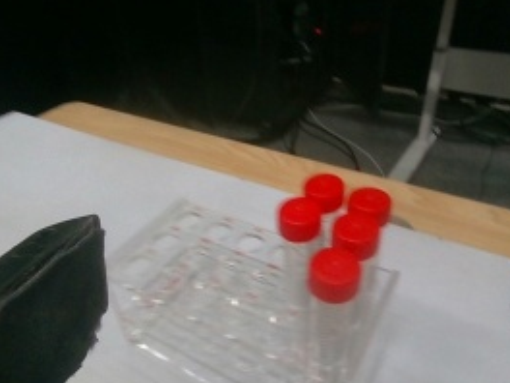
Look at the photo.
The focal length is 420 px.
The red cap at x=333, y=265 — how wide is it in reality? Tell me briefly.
roughly 0.7 inches
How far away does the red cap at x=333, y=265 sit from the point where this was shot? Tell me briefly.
Roughly 6.3 inches from the viewpoint.
